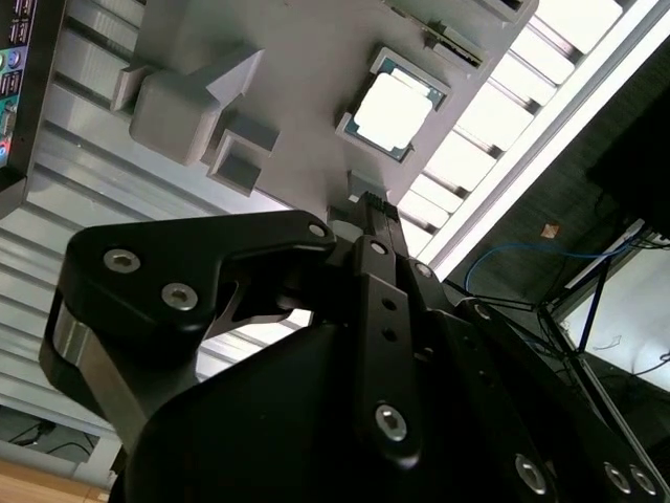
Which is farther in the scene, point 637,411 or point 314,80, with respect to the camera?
point 637,411

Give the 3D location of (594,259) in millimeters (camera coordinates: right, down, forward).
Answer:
(687, 27, 1084)

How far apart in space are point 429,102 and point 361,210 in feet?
0.50

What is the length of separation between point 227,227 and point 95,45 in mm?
264

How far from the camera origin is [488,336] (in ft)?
0.36

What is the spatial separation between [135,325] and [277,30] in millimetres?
252

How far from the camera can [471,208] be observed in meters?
0.34

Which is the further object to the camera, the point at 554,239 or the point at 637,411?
the point at 637,411

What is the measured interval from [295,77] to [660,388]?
1836 millimetres

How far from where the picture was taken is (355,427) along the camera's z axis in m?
0.06

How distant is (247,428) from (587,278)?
133.0 cm

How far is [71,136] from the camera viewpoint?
31.6cm

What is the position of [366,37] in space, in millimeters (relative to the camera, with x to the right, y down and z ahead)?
(22, -139, 270)

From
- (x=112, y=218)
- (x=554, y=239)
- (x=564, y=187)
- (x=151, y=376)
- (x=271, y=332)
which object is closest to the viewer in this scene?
(x=151, y=376)

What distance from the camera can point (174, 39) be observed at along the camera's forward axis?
273mm

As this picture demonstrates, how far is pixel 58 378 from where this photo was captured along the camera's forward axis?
0.283ft

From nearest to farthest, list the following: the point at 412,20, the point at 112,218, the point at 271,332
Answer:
the point at 412,20 < the point at 112,218 < the point at 271,332

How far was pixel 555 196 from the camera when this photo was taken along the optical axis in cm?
126.1

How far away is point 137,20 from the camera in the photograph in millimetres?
273

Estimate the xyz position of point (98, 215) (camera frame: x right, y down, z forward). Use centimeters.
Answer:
(-20.0, -2.9, 35.0)

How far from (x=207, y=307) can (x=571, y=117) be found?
31.8cm

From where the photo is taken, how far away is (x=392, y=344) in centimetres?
8.4

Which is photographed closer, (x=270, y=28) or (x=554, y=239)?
(x=270, y=28)
